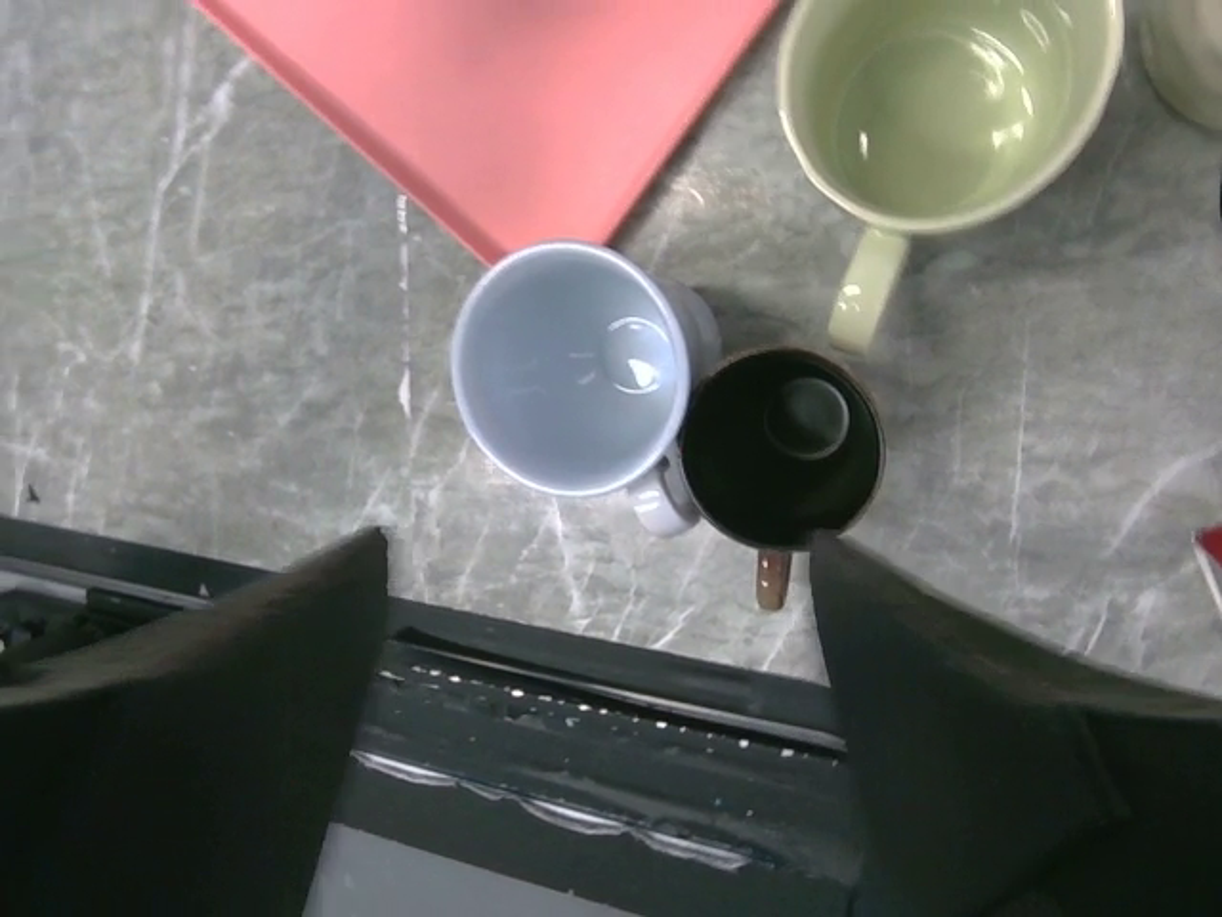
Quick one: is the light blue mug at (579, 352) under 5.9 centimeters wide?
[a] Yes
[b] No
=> b
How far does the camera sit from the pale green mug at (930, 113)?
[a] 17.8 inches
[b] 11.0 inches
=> b
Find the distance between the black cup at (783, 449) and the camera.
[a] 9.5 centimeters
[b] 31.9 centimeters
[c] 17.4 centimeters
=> b
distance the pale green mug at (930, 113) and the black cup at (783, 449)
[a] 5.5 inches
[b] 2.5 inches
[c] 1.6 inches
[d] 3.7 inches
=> a
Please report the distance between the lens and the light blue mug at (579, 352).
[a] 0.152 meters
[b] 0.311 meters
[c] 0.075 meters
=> b
